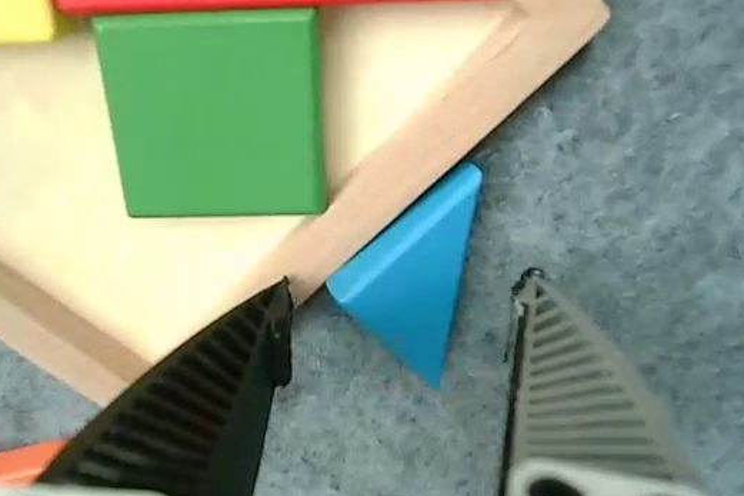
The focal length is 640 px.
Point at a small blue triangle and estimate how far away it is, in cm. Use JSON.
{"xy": [397, 288], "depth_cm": 11.9}
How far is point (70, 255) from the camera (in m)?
0.13
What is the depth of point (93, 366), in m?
0.13
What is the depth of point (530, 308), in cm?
10.9
